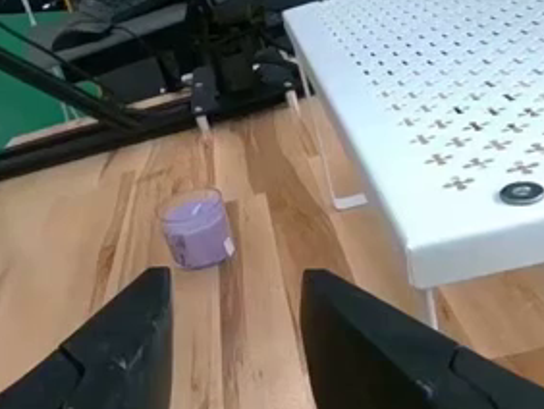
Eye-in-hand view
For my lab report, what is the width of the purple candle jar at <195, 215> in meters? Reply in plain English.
My estimate is 0.048 metres.
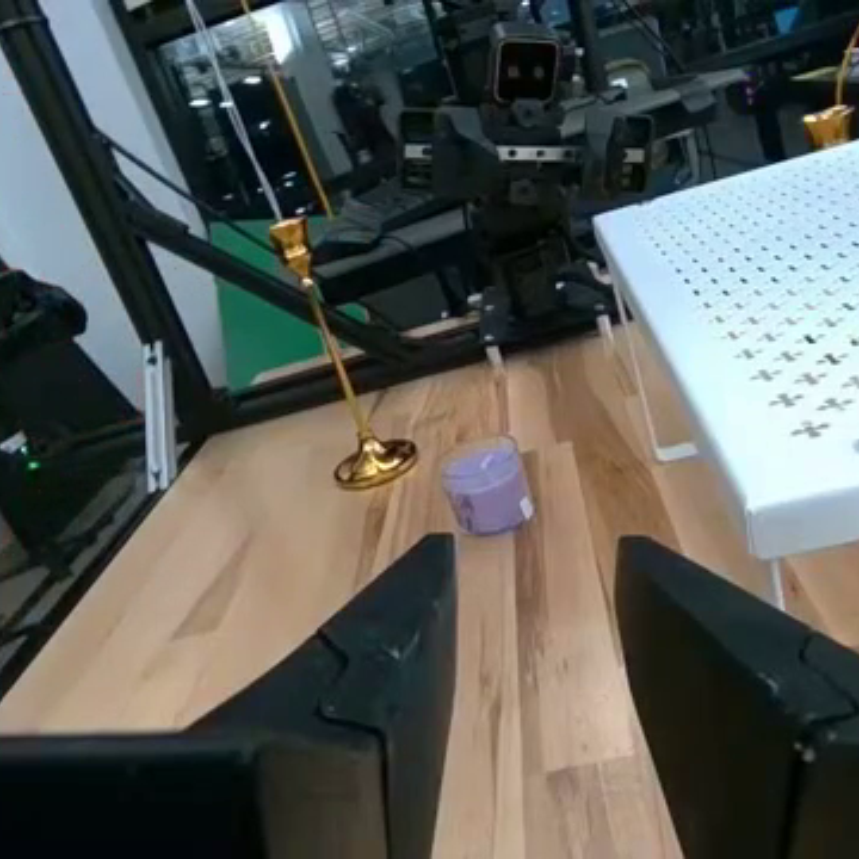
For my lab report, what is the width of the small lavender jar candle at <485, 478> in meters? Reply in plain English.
My estimate is 0.047 metres.
